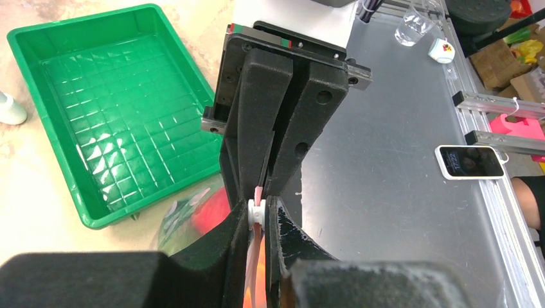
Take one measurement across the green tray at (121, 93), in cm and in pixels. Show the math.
True size ≈ 24.3 cm
Edges: (47, 133), (199, 71)
Size in the image = √((199 - 47)² + (133 - 71)²) = 164 px
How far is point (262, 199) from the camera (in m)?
0.148
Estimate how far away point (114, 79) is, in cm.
51.0
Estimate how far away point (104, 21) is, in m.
0.499
